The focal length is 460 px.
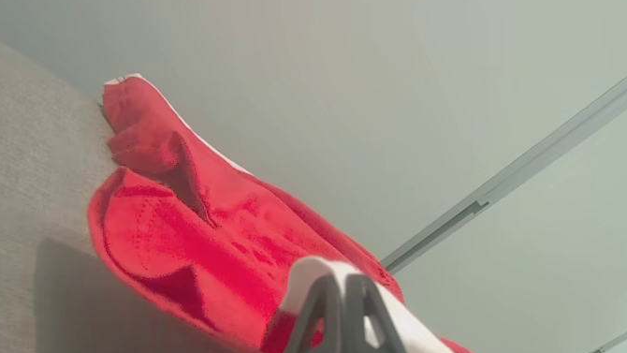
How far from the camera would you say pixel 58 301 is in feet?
0.603

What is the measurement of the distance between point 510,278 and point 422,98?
1.781 ft

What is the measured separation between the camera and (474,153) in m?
0.785

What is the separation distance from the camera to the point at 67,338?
17.4cm

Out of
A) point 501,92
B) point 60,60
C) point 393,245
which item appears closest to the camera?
point 60,60

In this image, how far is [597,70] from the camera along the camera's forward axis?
719 millimetres

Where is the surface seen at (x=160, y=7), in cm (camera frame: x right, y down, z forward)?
(-17.0, -18.7, 56.6)

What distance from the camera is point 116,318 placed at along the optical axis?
198 mm

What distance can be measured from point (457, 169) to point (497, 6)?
0.876 ft

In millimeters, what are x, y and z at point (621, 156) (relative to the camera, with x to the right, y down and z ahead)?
(575, -40, 830)

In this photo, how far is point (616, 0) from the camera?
2.145ft

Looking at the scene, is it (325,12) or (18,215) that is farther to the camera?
(325,12)

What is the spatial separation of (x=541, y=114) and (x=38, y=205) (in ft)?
2.446

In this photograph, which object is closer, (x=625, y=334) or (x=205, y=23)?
(x=205, y=23)

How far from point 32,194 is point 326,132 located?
0.515 m

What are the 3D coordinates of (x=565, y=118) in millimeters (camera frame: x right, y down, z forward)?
(423, -99, 767)

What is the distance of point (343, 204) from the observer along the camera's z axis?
79.8cm

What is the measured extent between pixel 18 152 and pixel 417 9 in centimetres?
51.7

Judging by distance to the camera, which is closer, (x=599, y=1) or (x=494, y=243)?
(x=599, y=1)

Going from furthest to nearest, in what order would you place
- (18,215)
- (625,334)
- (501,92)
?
(625,334) > (501,92) > (18,215)

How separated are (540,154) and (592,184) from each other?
0.172 meters

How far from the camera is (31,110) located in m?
0.269

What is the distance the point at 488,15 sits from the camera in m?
0.643
